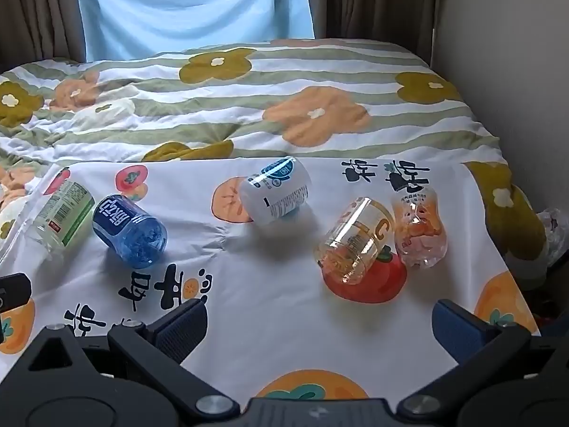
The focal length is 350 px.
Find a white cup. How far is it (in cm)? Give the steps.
Location: (276, 192)
Opposite edges: (244, 208), (307, 173)
Size in the image = sqrt((307 - 244)^2 + (208 - 173)^2) = 72 px
True size: about 8.8 cm
Distance = focal length * true size / size in the image = 350 * 8.8 / 72 = 42.8 cm
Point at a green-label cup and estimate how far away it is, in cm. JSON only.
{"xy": [59, 219], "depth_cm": 37.4}
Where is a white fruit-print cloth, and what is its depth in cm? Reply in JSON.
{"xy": [274, 306], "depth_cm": 36.6}
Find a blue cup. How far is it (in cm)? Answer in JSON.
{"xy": [130, 230], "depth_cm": 35.4}
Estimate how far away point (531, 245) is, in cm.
60.3
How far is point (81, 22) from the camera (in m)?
1.22
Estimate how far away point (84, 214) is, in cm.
41.9
